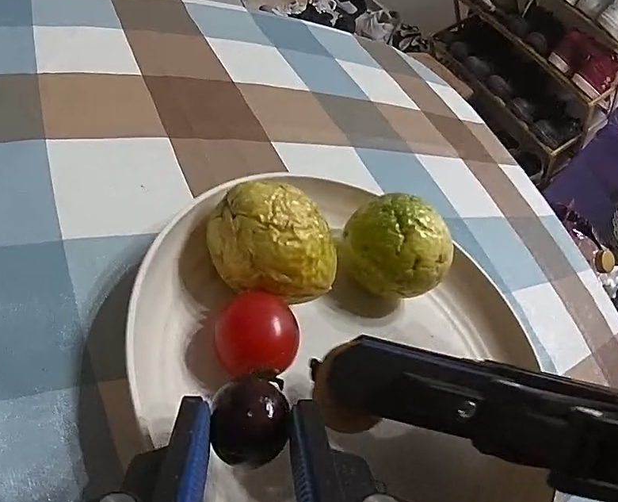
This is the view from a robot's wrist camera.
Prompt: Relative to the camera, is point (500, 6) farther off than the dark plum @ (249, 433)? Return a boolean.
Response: True

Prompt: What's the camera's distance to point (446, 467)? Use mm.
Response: About 191 millimetres.

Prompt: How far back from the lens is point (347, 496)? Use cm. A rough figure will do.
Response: About 8 centimetres.

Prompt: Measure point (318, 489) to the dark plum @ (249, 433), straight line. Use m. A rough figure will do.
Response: About 0.04 metres.

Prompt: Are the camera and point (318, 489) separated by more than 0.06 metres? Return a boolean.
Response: True

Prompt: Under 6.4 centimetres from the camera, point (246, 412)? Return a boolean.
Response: False

